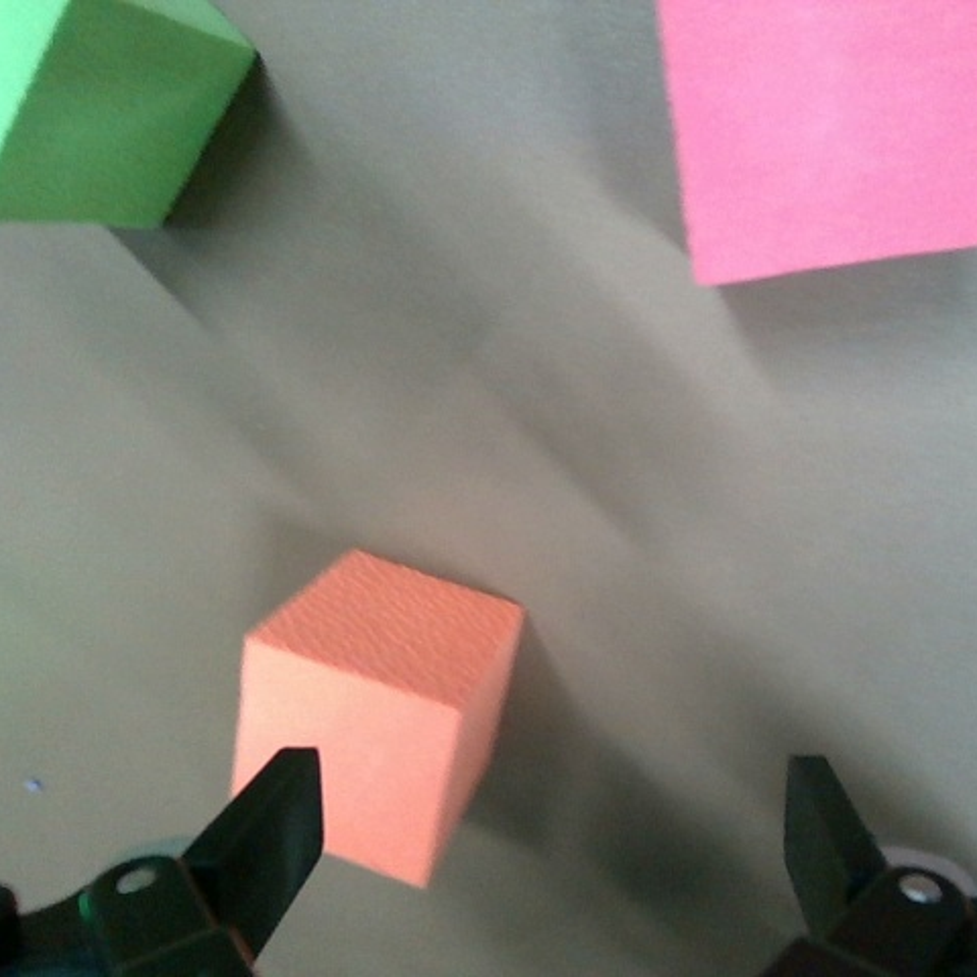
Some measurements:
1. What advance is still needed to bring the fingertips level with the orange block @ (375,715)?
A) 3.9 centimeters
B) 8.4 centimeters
A
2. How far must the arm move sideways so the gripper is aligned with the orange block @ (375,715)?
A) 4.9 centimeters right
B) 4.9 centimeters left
B
